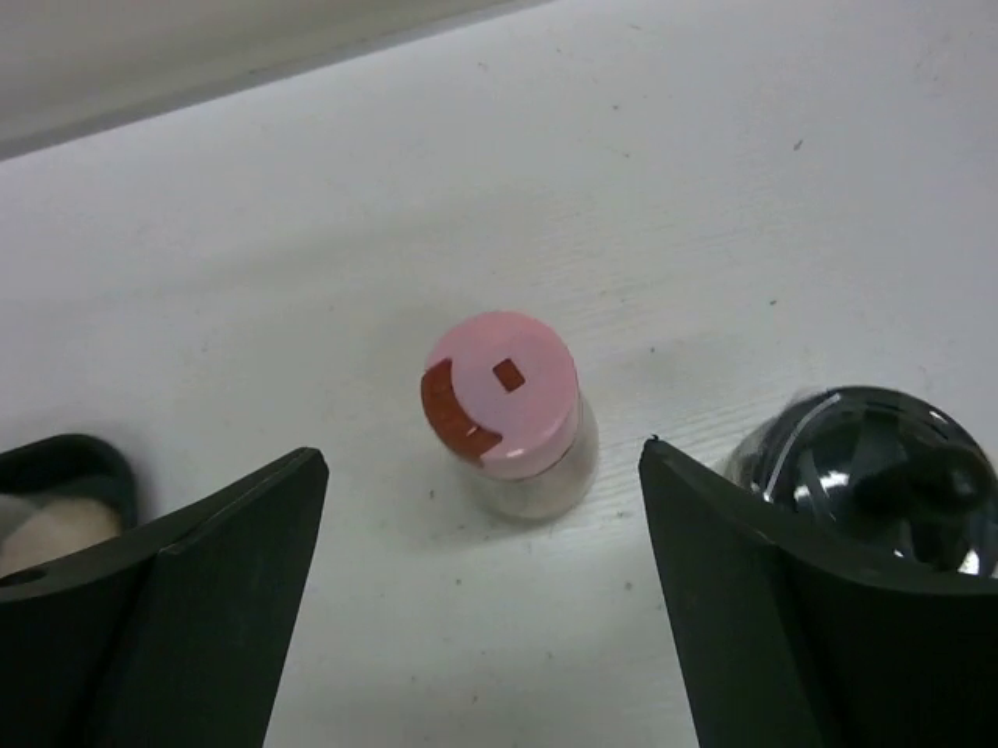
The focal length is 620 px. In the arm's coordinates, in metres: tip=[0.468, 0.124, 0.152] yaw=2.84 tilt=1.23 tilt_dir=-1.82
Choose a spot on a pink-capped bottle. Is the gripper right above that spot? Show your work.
Pink-capped bottle: at (504, 404)
Where the gripper would land: (531, 520)
Error right in the image ≈ 0.002 m
Error up in the image ≈ 0.021 m
Image right, in the arm's axes = (cos(yaw), sin(yaw)) = (cos(2.84), sin(2.84)) = (-0.955, 0.297)
Image up, in the arm's axes = (-sin(yaw), cos(yaw)) = (-0.297, -0.955)
Move = error right × image right + error up × image up = 0.002 × (-0.955, 0.297) + 0.021 × (-0.297, -0.955) = (-0.008, -0.019) m
Goal = tip + move = (0.468, 0.124) + (-0.008, -0.019) = (0.460, 0.105) m
Distance to move = √((-0.008)² + (-0.019)²) = 0.021 m
Lined up (within 0.02 m)? 0.021 ≥ 0.02, so no
